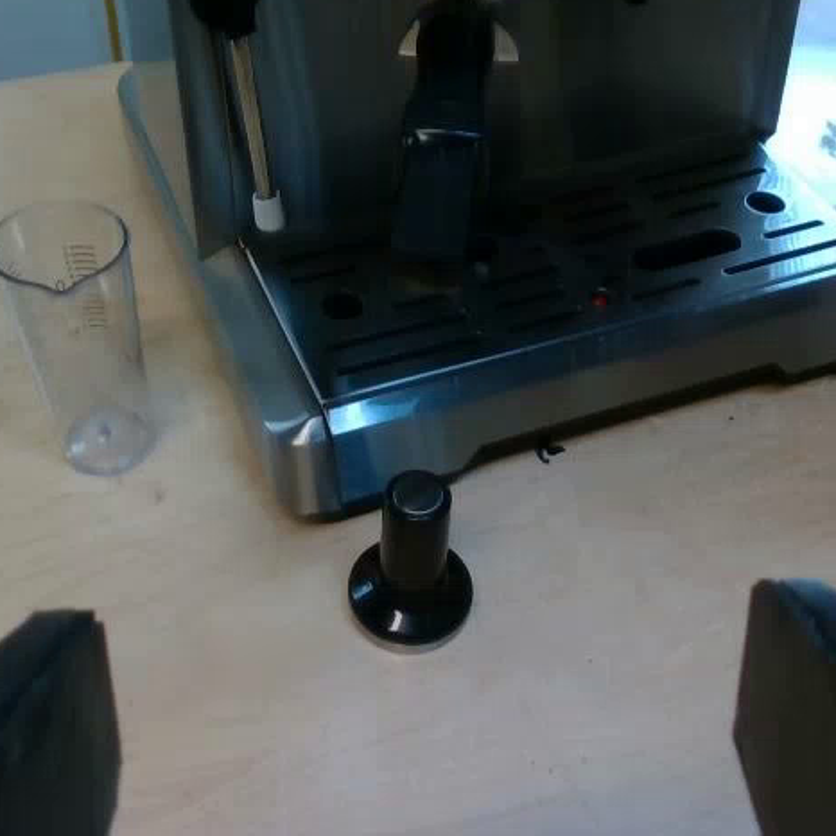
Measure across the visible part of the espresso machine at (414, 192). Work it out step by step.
Physical size ≈ 31.7 cm
Opposite edges: (185, 261), (783, 82)
Size in the image = √((783 - 185)² + (261 - 82)²) = 624 px
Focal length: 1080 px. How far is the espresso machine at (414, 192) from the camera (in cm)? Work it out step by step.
Distance = focal length · physical size / size in the image = 1080 · 31.7 / 624 = 54.9 cm
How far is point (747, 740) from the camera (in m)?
0.119
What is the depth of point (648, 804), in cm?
38.6
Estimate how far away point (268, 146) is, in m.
0.456
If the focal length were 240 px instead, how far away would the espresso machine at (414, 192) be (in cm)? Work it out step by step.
Distance = focal length · physical size / size in the image = 240 · 31.7 / 624 = 12.2 cm
